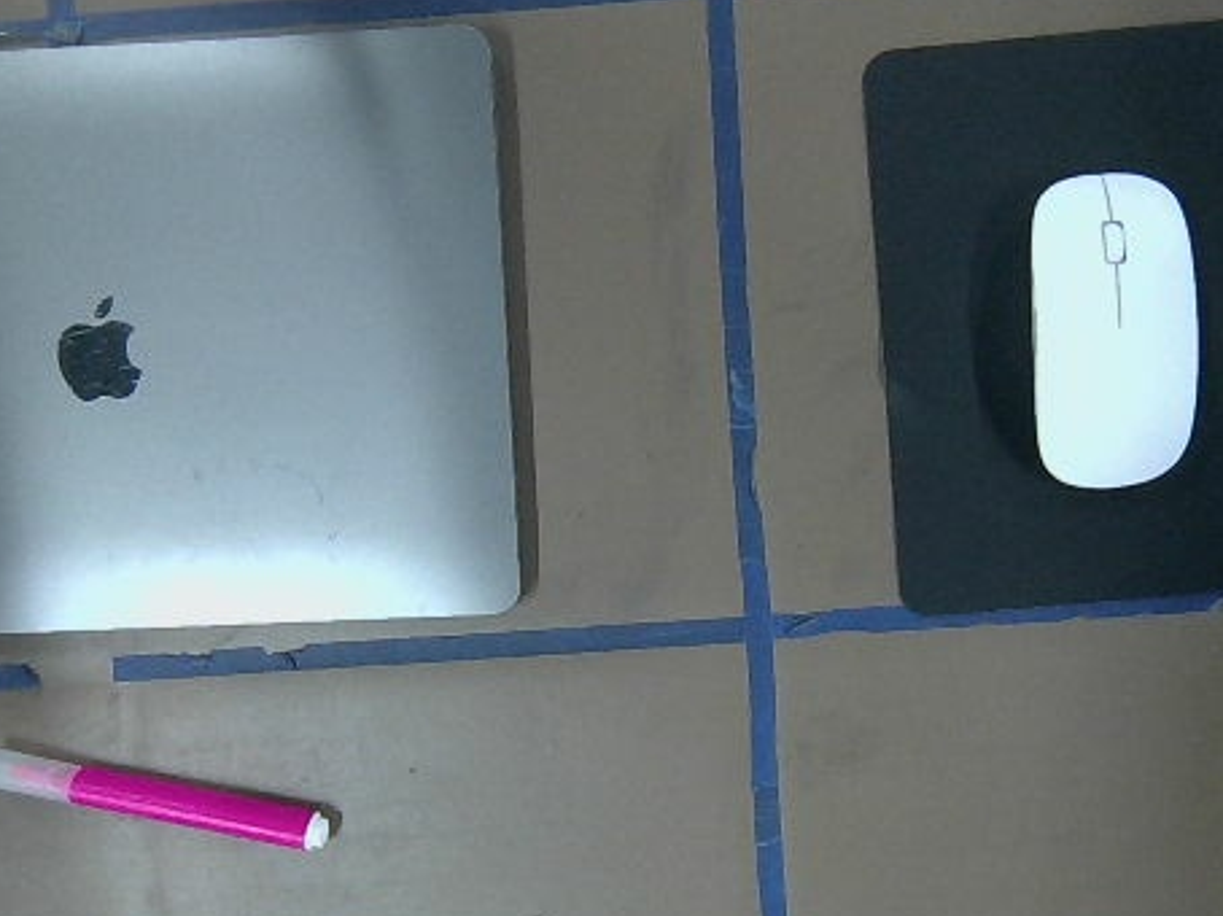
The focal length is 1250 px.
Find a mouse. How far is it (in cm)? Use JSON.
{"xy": [1111, 324], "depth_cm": 44.6}
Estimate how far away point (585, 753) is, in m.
0.488
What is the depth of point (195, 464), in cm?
47.2
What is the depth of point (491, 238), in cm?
46.3
